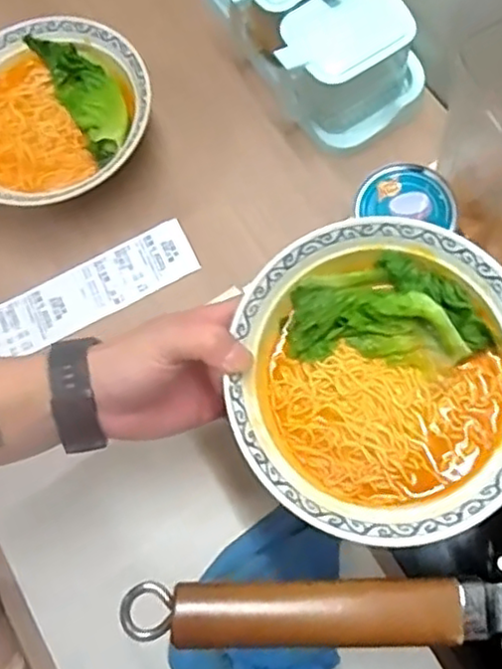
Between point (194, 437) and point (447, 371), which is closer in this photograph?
point (447, 371)

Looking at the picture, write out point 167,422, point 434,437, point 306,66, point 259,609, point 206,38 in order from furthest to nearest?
1. point 206,38
2. point 306,66
3. point 167,422
4. point 434,437
5. point 259,609

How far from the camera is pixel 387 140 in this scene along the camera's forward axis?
593mm

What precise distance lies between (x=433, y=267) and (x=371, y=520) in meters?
0.156

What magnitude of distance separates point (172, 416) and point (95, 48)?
358mm

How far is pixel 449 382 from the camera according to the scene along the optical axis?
0.398m

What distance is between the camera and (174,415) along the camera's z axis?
17.11 inches

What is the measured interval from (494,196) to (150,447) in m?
0.333

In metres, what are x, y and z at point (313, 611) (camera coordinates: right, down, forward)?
(0.034, 0.142, 0.356)

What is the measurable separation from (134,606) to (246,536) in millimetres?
172

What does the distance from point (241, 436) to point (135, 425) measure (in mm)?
83

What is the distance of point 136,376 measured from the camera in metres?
0.400

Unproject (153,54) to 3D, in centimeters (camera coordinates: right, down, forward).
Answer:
(-10.8, -31.1, 70.2)

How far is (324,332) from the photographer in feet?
1.346

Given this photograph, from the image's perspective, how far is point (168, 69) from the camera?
69.2cm

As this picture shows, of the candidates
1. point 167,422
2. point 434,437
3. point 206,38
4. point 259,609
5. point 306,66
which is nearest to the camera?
point 259,609

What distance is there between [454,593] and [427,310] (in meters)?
0.155

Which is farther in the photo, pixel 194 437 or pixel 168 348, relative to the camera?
pixel 194 437

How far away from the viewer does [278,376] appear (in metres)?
0.413

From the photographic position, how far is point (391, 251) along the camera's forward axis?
40.9 centimetres

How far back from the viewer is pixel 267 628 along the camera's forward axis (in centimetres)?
35.4

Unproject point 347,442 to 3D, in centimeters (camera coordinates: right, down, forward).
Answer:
(5.8, 6.3, 39.5)

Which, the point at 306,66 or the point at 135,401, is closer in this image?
the point at 135,401
